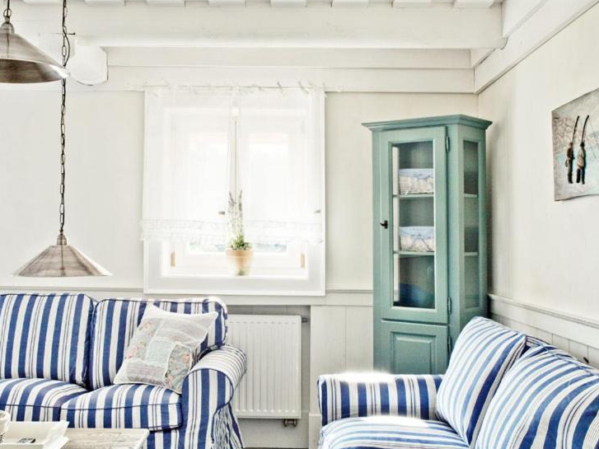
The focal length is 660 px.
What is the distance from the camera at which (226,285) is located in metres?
4.14

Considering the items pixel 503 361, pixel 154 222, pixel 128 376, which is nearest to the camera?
pixel 503 361

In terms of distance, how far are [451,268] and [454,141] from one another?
2.16 feet

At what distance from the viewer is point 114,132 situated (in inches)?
165

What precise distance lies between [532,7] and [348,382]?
190 cm

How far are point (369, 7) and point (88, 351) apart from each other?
239 cm

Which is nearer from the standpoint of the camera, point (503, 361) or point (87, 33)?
point (503, 361)

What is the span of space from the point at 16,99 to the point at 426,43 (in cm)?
256

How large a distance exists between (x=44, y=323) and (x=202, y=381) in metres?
1.09

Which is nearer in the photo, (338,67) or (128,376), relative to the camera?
(128,376)

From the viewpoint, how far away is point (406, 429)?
2.69 meters

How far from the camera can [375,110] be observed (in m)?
4.23

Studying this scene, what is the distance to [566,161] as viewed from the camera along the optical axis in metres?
2.76

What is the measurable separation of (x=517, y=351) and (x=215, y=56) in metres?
2.59

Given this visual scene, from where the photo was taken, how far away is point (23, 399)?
3095mm

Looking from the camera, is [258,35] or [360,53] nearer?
[258,35]

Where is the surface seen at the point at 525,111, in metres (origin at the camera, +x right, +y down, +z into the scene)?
(1.10, -0.55, 3.34)

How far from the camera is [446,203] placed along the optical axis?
11.6 ft

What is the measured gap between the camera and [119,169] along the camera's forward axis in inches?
164

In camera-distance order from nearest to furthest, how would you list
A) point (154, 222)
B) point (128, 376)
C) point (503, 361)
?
point (503, 361) → point (128, 376) → point (154, 222)

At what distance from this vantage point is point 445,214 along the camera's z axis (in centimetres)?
354

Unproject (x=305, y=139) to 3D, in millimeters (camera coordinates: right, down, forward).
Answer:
(34, -530, 4176)

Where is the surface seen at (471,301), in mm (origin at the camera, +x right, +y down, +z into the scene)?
(918, 410, 3618)
